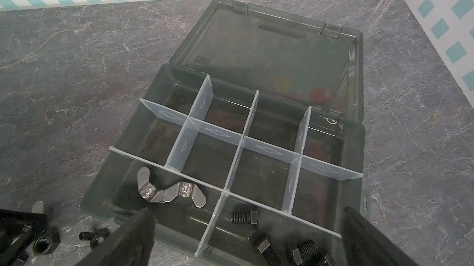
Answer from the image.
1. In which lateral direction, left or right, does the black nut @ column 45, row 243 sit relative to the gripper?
Left
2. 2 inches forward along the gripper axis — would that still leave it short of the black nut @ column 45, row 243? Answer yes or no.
Yes
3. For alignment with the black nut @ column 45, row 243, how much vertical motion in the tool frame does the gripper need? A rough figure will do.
Down 6 inches
